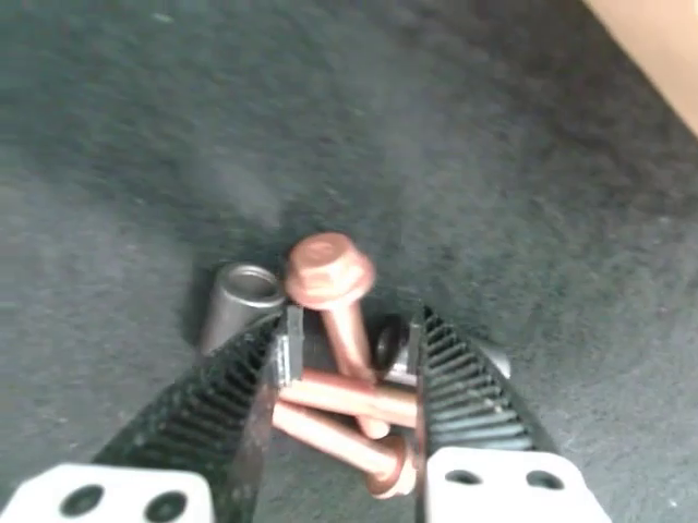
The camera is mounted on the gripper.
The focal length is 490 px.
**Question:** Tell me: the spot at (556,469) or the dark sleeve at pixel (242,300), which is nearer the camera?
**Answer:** the spot at (556,469)

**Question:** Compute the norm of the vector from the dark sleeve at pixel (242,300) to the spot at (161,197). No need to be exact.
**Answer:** 33 mm

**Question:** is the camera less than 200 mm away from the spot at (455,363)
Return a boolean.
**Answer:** true

